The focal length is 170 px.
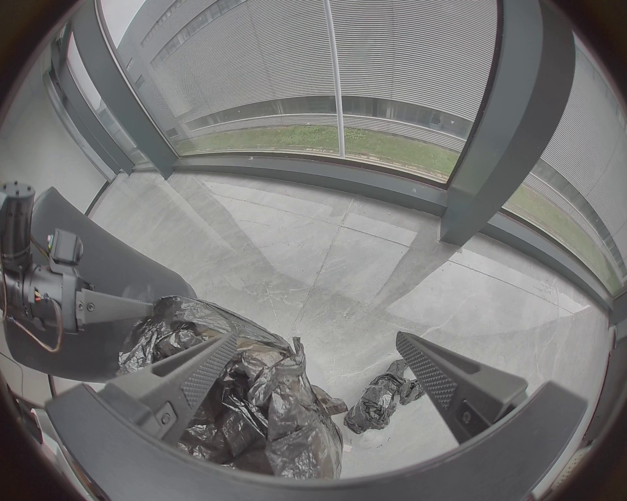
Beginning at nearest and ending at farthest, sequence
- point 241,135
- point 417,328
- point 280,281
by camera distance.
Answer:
point 417,328, point 280,281, point 241,135

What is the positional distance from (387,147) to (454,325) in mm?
471

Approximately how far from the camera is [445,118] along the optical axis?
9.39 inches

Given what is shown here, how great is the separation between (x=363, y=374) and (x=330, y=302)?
6.80 inches

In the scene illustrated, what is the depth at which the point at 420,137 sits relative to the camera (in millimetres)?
312

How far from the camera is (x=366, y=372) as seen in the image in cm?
28.6

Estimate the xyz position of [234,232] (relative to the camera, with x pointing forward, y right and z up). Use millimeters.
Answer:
(509, -251, 54)

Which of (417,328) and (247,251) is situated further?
(247,251)

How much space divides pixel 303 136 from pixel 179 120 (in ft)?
2.083

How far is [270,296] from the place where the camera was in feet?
1.305

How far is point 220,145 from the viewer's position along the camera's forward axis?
62.3 cm

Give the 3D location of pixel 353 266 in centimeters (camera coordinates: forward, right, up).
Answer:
(39.8, 9.9, -4.1)

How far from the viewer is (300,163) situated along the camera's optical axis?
544 millimetres

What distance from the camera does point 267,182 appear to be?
1.963 feet

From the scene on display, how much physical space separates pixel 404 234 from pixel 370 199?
0.149 meters

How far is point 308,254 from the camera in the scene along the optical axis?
1.422ft

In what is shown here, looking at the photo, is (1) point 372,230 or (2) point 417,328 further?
(1) point 372,230

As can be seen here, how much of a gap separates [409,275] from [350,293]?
15.0cm

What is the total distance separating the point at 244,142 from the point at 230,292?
1.839ft

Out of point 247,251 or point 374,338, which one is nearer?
point 374,338

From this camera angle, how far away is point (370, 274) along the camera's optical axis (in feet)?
1.257

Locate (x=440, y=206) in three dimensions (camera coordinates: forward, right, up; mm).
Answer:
(389, 354, 119)

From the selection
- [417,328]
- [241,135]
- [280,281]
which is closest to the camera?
[417,328]
